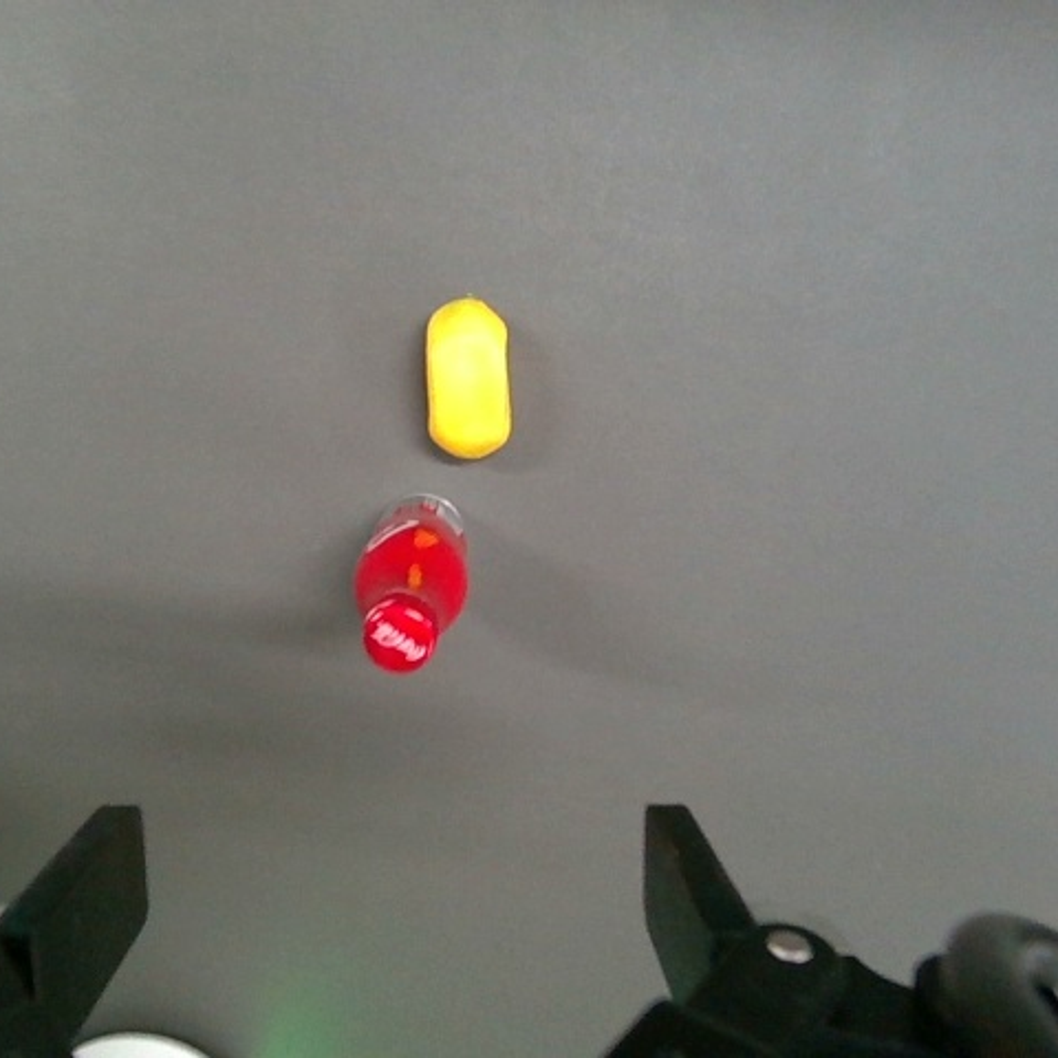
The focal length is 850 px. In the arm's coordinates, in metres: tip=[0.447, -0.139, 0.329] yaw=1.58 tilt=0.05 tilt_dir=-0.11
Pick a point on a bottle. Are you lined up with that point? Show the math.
Bottle: pixel (411, 578)
Where the gripper would land: (417, 585)
Error right in the image ≈ -0.003 m
Error up in the image ≈ -0.001 m
Image right, in the arm's axes = (cos(yaw), sin(yaw)) = (cos(1.58), sin(1.58)) = (-0.009, 1.000)
Image up, in the arm's axes = (-sin(yaw), cos(yaw)) = (-1.000, -0.009)
Move = error right × image right + error up × image up = -0.003 × (-0.009, 1.000) + (-0.001) × (-1.000, -0.009) = (0.001, -0.003) m
Goal = tip + move = (0.447, -0.139) + (0.001, -0.003) = (0.448, -0.142) m
Distance to move = √(0.001² + (-0.003)²) = 0.003 m
Lined up (within 0.02 m)? 0.003 < 0.02, so yes
